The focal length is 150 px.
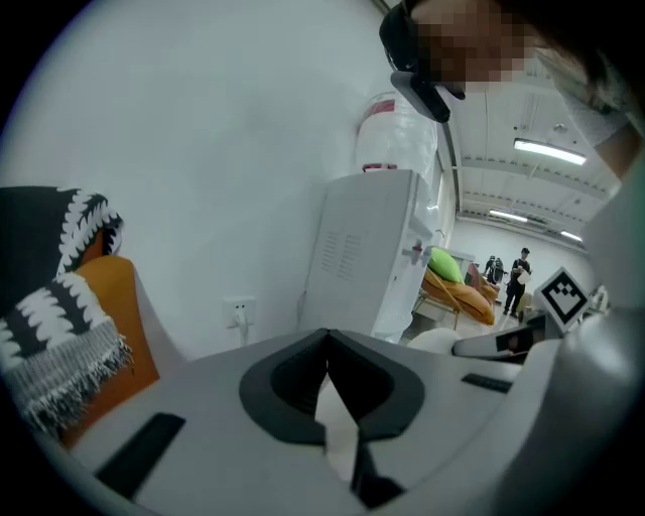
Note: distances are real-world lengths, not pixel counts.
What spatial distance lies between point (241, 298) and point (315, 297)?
22.5cm

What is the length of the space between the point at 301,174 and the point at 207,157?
250 millimetres

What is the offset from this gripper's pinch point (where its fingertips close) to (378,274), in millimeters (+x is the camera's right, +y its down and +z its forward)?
(111, -16, 218)

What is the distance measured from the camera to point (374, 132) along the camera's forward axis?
383 mm

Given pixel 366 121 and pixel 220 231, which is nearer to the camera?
pixel 220 231

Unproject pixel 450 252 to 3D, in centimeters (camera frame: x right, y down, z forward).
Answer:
(101.5, -4.5, 102.6)

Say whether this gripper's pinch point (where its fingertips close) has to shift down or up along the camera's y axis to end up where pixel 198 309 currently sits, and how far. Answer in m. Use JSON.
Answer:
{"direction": "down", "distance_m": 0.078}

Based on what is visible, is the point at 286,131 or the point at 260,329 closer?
the point at 286,131

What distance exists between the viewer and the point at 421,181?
304mm

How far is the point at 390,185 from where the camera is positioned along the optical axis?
1.020 ft

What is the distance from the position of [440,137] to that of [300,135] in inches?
102.34

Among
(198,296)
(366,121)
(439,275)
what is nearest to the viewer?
(198,296)

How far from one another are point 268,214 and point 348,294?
0.972 ft

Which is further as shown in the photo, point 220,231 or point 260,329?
point 260,329

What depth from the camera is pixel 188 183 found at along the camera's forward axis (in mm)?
240

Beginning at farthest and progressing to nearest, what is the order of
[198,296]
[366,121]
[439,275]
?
1. [439,275]
2. [366,121]
3. [198,296]

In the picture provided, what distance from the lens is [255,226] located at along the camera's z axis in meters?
0.365

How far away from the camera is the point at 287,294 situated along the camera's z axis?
0.482 m

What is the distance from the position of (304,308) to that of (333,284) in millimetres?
169

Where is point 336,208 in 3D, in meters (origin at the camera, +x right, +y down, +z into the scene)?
(0.034, -0.148, 0.438)

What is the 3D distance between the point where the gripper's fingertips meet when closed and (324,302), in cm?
35.4

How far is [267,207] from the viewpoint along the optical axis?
1.223ft

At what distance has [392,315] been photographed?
0.443m

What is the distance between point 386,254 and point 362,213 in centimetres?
12.4

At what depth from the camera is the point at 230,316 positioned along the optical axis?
14.58 inches

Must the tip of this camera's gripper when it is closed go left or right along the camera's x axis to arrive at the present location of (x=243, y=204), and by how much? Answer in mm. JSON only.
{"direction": "left", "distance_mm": 203}

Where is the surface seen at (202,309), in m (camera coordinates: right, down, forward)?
(-0.312, 0.132, 0.316)
